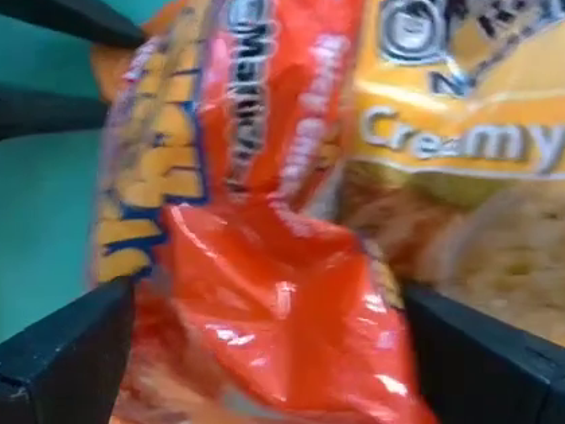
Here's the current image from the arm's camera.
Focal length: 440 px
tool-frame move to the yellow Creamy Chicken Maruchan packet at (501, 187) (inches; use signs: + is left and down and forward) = (-2, -1, 0)
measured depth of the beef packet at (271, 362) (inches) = 3
